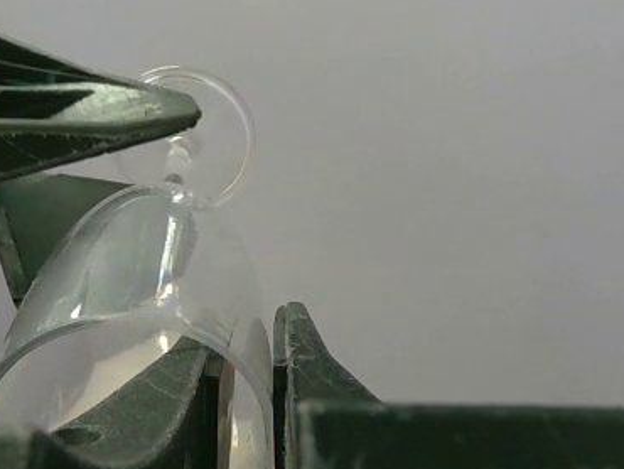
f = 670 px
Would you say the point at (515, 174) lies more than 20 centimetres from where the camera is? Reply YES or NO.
YES

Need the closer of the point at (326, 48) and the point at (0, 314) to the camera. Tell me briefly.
The point at (326, 48), I think.

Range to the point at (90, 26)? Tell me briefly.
It's about 66.5 centimetres away.

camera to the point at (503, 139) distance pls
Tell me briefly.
That's 57.9 centimetres.

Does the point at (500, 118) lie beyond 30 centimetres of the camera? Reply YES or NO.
YES

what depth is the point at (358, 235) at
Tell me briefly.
The depth is 65.1 centimetres.

